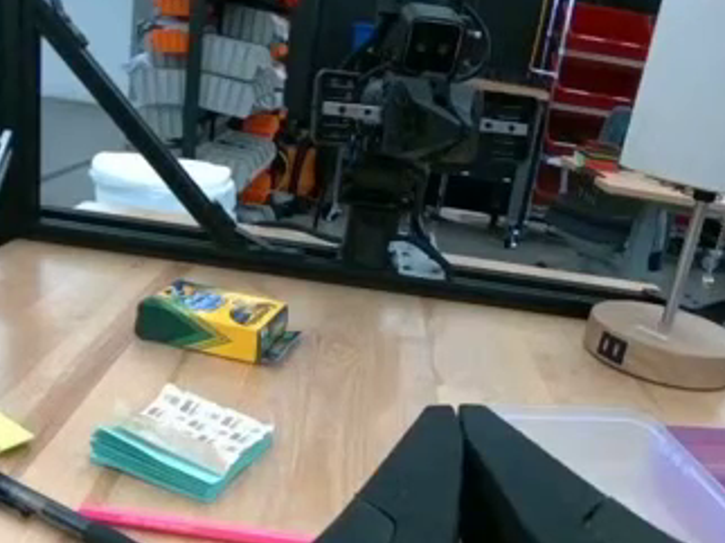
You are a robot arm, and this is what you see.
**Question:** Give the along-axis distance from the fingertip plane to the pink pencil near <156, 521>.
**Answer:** Around 205 mm forward.

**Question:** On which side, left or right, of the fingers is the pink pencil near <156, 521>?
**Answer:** My answer: left.

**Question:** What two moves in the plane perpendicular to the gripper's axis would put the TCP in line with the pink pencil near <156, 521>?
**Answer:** Go 123 mm left and 169 mm down.

